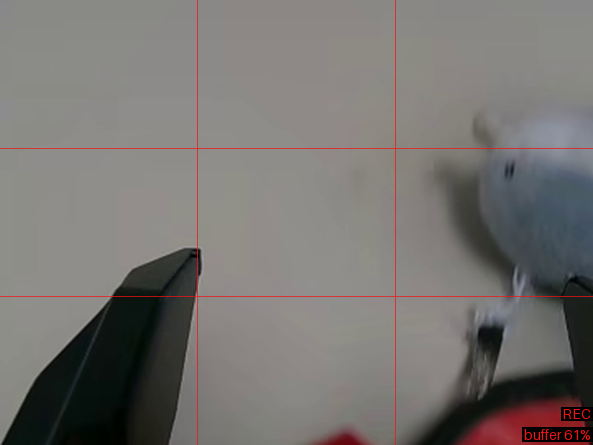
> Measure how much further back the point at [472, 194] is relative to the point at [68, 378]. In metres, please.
0.211
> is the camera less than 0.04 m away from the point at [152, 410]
no
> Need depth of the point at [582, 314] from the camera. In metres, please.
0.116
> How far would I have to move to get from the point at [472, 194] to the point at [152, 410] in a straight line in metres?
0.230
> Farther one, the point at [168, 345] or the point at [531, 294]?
point at [531, 294]
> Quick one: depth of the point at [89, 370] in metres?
0.086
